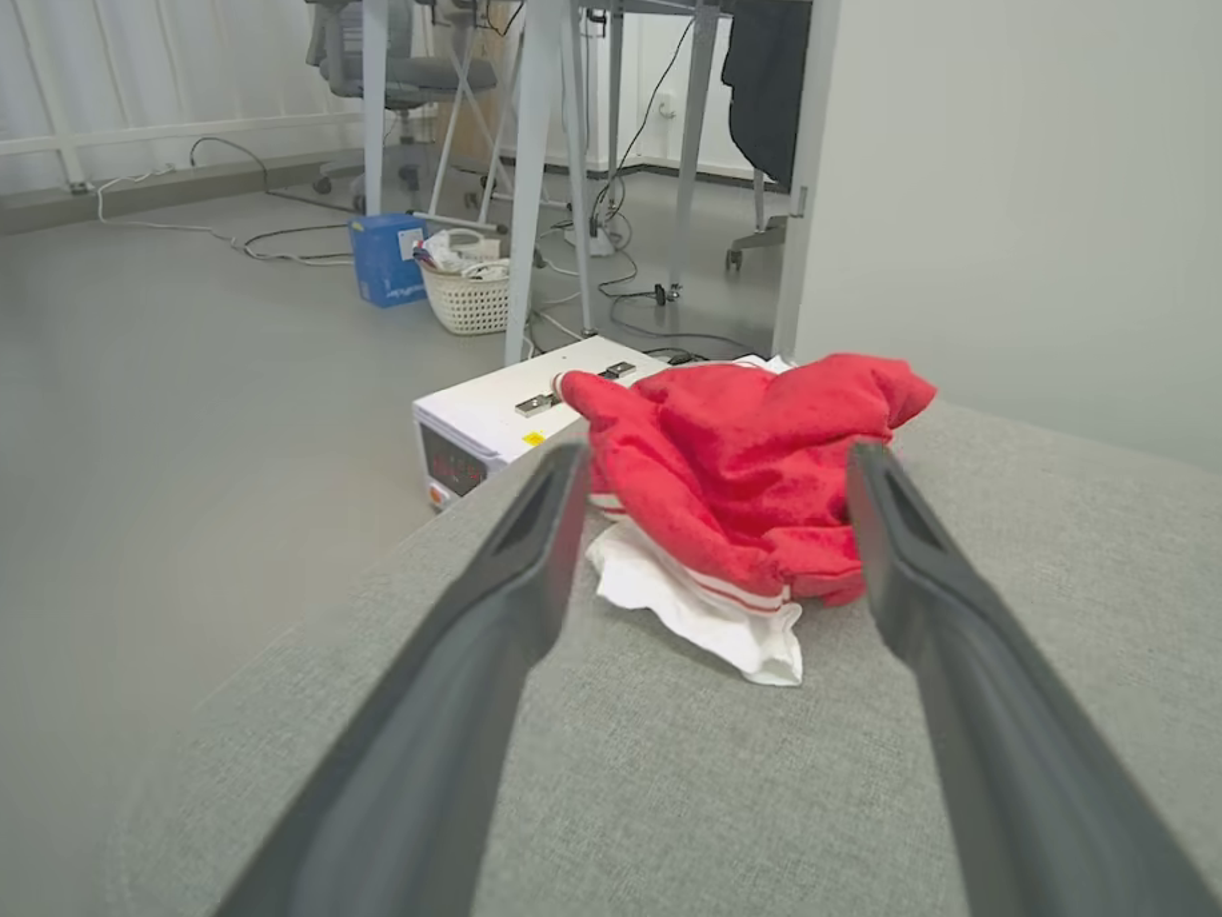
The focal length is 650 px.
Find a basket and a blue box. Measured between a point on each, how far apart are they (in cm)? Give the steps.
Basket: at (467, 300), depth ≈ 141.6 cm
Blue box: at (384, 234), depth ≈ 150.9 cm
Offset in the image plane ≈ 28.7 cm
Depth offset = 150.9 − 141.6 = 9.3 cm
Distance = √(offset in the image plane² + depth offset²) = √(28.7² + 9.3²) = 30.2 cm
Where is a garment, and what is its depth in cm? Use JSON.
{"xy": [770, 20], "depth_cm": 163.5}
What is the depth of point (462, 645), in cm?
7.0
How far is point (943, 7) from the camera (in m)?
0.582
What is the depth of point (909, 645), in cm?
7.9
